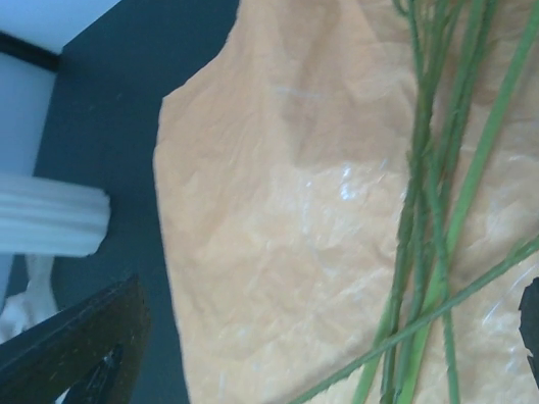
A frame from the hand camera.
Determine whether the gripper is lined up with the green stems at (429, 171) to a tolerance of 3 cm. -> no
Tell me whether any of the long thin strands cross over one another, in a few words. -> Yes, some cross.
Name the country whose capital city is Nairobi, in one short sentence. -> Nairobi is the capital of Kenya.
Need the left-right offset of the spot at (51, 215) wrt the fingertips. Answer in cm. -> 30 cm left
How much lateral travel brings the tool tip in line with the unfolded orange paper at (287, 202)? Answer in cm. -> 3 cm left
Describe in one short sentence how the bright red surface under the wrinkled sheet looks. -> The surface under the sheet is not bright red but dark, and it looks plain and smooth.
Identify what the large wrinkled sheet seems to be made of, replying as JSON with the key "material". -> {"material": "paper or thin plastic"}
Along the gripper's forward direction, how far do the fingertips have left to the unfolded orange paper at (287, 202)? Answer in cm. -> 17 cm
